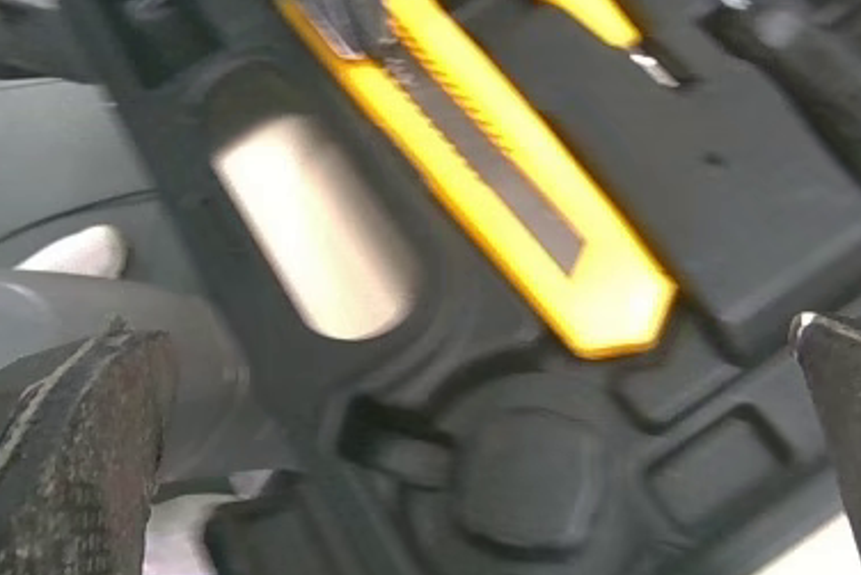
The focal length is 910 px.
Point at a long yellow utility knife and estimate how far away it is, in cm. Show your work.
Location: (498, 166)
Endpoints: (436, 194), (538, 112)
Span in the image = √((538 − 436)² + (194 − 112)²) = 131 px
Actual span ≈ 3.0 cm
Distance = focal length × actual span ÷ span in the image = 910 × 3.0 ÷ 131 = 20.8 cm
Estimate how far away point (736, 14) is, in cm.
20.7
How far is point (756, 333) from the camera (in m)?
0.177
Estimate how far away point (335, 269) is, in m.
0.218
